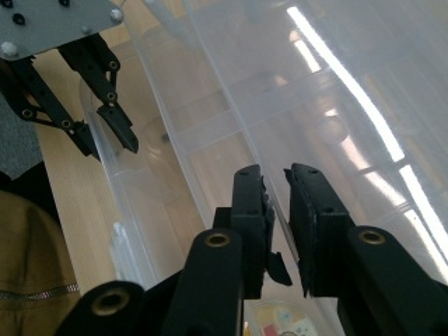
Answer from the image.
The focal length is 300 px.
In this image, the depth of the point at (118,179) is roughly 215 mm.
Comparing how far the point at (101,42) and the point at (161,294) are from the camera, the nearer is the point at (161,294).
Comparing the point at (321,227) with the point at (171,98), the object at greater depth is the point at (171,98).
